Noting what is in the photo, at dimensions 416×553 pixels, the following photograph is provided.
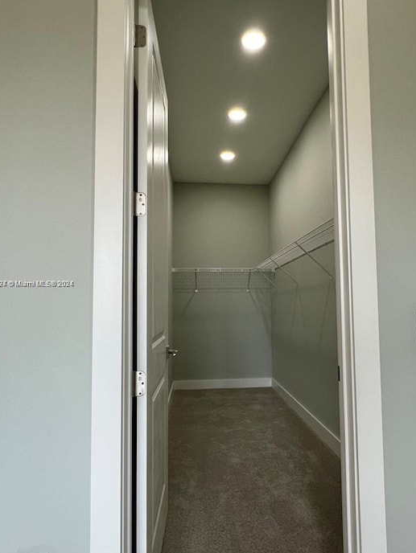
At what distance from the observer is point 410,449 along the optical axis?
3.52ft

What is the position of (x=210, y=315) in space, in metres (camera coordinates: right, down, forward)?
(0.04, 0.54, 4.59)

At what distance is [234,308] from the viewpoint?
461 centimetres

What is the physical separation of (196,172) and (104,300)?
3.61 m

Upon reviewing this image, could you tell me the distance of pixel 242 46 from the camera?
2.17 meters

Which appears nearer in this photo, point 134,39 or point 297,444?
point 134,39

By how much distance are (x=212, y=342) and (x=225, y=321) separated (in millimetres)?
344

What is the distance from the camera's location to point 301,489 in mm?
2031

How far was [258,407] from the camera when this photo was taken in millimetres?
3651

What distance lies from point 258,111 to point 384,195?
2.14 m

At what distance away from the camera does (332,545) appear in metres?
1.56

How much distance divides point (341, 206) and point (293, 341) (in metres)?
2.65

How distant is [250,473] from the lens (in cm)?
225

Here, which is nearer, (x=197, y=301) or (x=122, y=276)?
(x=122, y=276)

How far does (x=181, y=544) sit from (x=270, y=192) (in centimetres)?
405

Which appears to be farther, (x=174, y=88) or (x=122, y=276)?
(x=174, y=88)

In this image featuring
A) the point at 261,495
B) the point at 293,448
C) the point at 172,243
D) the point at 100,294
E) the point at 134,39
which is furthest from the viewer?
the point at 172,243

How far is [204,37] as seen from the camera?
2106mm

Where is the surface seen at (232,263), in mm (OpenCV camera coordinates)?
(349, -183, 4720)

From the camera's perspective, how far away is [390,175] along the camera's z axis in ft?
3.75

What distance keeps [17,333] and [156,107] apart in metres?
1.09

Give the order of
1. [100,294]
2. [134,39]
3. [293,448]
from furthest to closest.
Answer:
[293,448]
[134,39]
[100,294]

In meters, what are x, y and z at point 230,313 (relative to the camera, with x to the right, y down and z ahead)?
(0.32, 0.51, 4.60)
